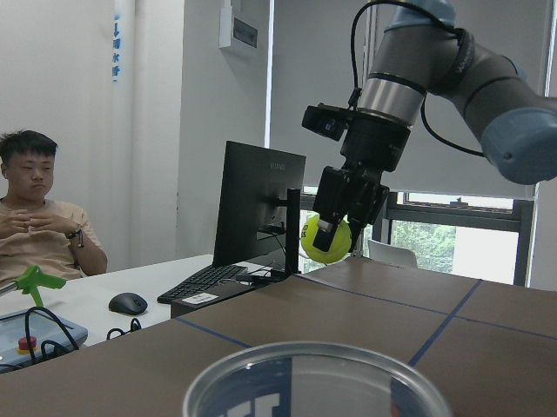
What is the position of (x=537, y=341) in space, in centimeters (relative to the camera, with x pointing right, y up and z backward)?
(46.4, -23.7, -72.1)

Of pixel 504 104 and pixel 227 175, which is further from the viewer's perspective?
pixel 227 175

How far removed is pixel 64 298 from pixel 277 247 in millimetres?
620

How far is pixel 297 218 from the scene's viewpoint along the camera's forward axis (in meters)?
1.188

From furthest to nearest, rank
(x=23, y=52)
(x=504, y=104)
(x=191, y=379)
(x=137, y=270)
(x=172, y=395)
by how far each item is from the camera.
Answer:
1. (x=23, y=52)
2. (x=137, y=270)
3. (x=191, y=379)
4. (x=172, y=395)
5. (x=504, y=104)

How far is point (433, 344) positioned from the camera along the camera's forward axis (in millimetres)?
686

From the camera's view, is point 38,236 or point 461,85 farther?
point 38,236

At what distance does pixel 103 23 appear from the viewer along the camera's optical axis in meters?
2.452

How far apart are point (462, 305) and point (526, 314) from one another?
12.7cm

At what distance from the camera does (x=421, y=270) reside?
1.219 metres

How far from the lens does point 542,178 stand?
0.444 meters

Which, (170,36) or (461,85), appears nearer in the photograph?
(461,85)

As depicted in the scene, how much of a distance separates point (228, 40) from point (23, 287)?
2.028m

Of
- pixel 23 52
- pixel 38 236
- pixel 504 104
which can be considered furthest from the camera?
pixel 23 52

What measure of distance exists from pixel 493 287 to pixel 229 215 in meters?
0.721

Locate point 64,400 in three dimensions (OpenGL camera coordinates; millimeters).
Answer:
(-247, -219, -464)

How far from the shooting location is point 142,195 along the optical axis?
246.2 cm

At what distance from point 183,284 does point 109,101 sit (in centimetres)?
167.1

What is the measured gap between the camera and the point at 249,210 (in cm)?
108.9

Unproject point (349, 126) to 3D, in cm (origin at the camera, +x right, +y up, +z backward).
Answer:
(8.9, 10.6, -51.0)

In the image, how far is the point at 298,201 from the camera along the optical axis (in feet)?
3.896

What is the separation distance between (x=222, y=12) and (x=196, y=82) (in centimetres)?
51.9

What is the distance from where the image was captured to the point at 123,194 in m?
2.477
